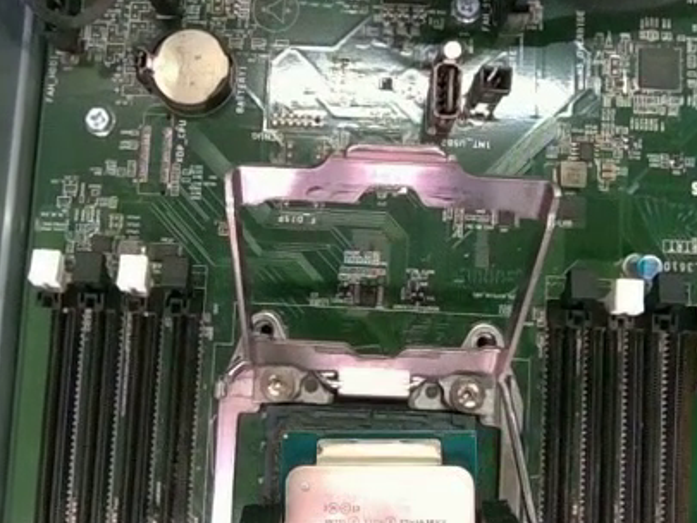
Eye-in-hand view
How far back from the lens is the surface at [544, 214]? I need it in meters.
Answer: approximately 0.176 m
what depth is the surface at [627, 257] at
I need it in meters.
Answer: approximately 0.176 m
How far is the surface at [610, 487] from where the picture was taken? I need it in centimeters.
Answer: approximately 16.9 cm
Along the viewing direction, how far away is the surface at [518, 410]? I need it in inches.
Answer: approximately 6.7 in
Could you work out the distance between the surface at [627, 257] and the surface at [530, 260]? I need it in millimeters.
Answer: approximately 25 mm
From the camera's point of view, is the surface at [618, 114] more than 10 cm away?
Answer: yes
